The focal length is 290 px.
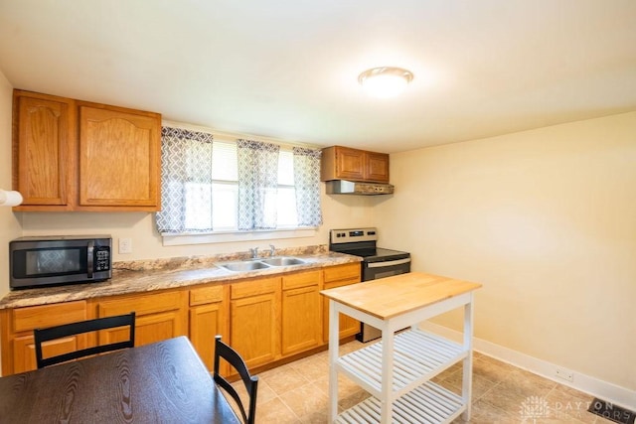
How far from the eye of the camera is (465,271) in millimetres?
3217

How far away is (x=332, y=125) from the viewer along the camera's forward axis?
268 cm

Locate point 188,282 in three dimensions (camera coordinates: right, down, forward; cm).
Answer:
(-99, 54, 224)

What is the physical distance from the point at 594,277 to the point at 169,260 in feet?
11.9

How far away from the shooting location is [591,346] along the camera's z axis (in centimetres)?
239

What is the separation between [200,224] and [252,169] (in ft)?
2.59

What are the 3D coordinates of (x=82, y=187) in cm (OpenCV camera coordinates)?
(-167, -18, 209)

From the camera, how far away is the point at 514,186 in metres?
2.83

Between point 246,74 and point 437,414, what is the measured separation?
2.49 metres

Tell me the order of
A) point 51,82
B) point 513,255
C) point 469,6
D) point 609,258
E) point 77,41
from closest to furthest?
point 469,6, point 77,41, point 51,82, point 609,258, point 513,255

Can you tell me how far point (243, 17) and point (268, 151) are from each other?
6.74ft

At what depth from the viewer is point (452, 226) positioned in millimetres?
3326

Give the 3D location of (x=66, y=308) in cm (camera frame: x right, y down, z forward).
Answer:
(-155, 59, 180)

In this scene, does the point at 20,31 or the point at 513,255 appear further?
the point at 513,255

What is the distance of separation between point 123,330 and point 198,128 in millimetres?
1800

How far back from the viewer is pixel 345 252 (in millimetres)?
3770

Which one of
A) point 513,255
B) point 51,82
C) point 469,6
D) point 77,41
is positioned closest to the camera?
point 469,6

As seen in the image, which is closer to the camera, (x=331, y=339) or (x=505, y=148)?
(x=331, y=339)

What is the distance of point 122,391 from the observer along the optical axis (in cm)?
108

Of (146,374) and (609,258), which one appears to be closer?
(146,374)

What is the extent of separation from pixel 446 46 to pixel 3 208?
261cm

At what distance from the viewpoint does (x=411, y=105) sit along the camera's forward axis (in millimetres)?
2148

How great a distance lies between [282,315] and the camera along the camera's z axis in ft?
9.05
